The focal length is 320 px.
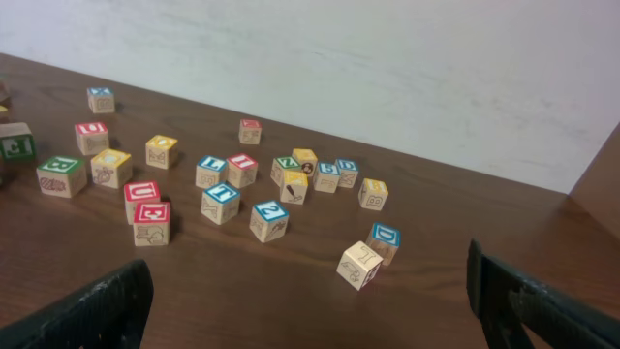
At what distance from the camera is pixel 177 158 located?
436 millimetres

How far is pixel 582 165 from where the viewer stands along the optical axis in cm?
63.2

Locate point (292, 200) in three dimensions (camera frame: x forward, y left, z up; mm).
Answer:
(408, 19, -35)

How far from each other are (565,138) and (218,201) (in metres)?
0.664

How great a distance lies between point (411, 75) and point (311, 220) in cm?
34.5

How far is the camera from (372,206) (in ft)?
1.448

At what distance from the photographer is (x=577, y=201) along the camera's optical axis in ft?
2.104

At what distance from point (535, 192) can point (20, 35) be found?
1031mm

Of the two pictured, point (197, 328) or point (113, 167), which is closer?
point (197, 328)

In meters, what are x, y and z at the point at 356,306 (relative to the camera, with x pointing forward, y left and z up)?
(0.297, -0.047, -0.127)

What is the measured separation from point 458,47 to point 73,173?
0.588m

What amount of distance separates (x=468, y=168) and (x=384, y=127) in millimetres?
202

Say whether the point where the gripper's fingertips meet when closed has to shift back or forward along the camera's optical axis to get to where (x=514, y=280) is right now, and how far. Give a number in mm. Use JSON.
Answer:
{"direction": "back", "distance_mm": 18}

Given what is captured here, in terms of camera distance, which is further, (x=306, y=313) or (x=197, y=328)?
(x=306, y=313)

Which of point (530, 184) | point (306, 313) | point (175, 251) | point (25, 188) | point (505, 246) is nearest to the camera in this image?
point (306, 313)

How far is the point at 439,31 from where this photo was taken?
52.8 cm

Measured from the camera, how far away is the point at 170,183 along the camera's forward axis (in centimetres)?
38.5

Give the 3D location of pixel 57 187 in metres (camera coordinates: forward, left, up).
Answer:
(0.318, 0.255, -0.015)

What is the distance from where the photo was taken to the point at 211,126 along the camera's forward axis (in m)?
0.541

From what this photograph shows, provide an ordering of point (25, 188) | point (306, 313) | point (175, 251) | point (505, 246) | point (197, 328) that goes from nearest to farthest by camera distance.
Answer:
point (197, 328) → point (306, 313) → point (175, 251) → point (25, 188) → point (505, 246)

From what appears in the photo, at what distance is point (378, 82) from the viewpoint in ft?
1.885

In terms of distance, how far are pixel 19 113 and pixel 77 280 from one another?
13.07 inches

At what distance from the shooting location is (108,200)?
338mm

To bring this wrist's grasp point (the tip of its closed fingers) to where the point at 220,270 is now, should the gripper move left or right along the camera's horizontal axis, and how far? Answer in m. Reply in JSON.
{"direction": "left", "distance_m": 0.081}

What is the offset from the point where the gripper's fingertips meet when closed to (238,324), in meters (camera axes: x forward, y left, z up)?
(0.161, 0.056, -0.089)

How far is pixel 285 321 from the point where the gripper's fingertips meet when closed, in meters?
0.196
